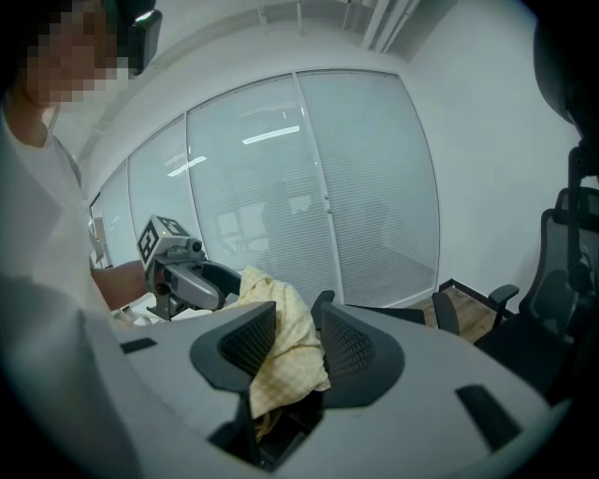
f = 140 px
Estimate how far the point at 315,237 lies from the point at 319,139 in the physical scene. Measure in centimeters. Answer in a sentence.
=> The distance from the point at 319,139 to the point at 315,237 is 76.4 cm.
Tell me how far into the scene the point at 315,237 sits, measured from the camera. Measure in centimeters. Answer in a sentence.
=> In camera coordinates, the point at 315,237 has a depth of 109.0 cm.
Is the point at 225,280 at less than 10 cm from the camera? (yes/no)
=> No
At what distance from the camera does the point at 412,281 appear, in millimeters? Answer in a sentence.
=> The distance from the camera to the point at 412,281 is 1136 mm.
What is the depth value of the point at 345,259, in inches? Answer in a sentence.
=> Seen from the camera, the point at 345,259 lies at a depth of 43.9 in.
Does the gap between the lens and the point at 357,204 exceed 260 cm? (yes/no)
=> No
